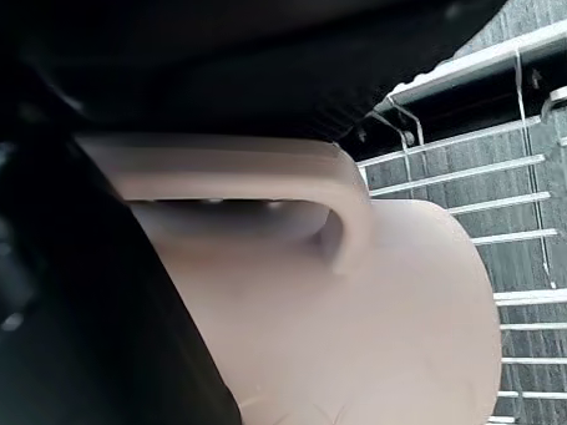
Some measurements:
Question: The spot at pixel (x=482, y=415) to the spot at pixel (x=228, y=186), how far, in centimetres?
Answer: approximately 10.3 centimetres

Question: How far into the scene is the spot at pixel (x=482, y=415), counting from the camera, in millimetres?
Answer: approximately 107 millimetres

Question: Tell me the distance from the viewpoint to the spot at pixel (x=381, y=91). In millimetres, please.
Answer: approximately 69 millimetres

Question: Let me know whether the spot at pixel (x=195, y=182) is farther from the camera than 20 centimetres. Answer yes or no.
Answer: no

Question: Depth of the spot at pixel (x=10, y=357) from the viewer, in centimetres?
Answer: approximately 4.0 centimetres

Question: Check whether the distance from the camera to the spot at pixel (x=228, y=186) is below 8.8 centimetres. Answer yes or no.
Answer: yes

